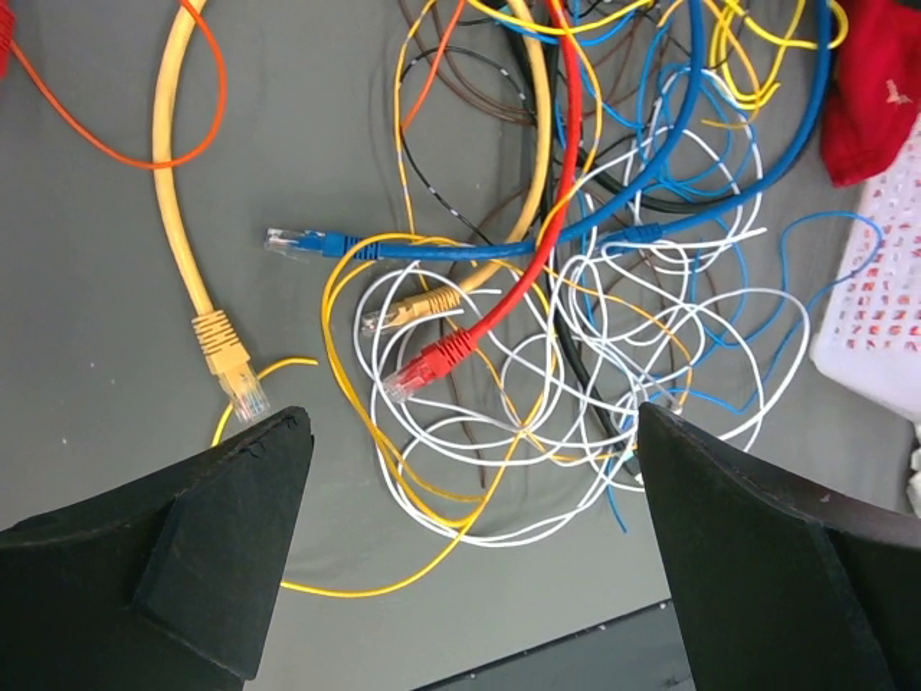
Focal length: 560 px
Query: Which side of the red plug @ (436, 360), left or right in the image, would need padding to protect it from a sideways knock against the yellow plug @ (225, 353)?
Result: left
Query: Using column numbers that increase to the right, is the column of the red plug @ (436, 360) the smaller number compared with the yellow plug @ (225, 353)?
Result: no
